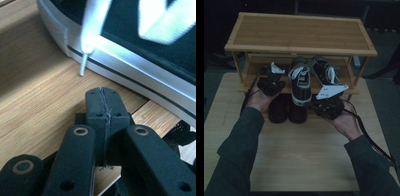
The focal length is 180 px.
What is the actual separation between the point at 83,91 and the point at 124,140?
56mm

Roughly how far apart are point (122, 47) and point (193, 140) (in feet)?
0.354

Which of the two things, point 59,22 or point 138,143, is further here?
point 59,22

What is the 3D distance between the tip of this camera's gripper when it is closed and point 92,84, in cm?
2.1

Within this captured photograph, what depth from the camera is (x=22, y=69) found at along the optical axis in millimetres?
136

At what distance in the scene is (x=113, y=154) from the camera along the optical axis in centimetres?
8.2

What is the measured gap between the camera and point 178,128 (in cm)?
16.7

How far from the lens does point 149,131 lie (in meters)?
0.073

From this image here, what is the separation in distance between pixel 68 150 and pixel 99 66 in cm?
7.5

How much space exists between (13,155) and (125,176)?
0.066 m

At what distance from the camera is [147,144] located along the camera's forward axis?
66 millimetres

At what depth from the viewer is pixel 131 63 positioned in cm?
10.7

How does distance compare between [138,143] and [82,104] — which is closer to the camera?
[138,143]

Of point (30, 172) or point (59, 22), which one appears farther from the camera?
point (59, 22)

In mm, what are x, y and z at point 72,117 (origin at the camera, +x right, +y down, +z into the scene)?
(-17, 12, 113)

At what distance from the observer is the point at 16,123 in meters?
0.111

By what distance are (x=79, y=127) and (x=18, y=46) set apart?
113mm

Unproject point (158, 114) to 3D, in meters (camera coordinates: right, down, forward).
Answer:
(0.036, 0.010, 0.108)

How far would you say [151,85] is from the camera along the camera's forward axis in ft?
0.346

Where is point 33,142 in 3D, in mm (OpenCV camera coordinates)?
(-39, 27, 104)

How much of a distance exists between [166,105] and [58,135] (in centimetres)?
6.7

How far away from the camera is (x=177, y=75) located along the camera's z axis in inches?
3.76

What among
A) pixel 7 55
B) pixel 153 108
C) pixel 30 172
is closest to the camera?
pixel 30 172

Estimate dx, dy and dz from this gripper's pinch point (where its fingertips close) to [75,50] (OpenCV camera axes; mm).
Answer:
(-17, -42, 15)

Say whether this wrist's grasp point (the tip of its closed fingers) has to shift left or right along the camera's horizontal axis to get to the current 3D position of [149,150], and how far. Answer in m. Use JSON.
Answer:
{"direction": "right", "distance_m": 0.017}

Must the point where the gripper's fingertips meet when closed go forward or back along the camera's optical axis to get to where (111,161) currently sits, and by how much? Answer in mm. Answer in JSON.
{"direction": "back", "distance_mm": 31}

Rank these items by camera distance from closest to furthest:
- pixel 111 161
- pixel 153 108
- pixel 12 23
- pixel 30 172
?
pixel 30 172, pixel 111 161, pixel 153 108, pixel 12 23
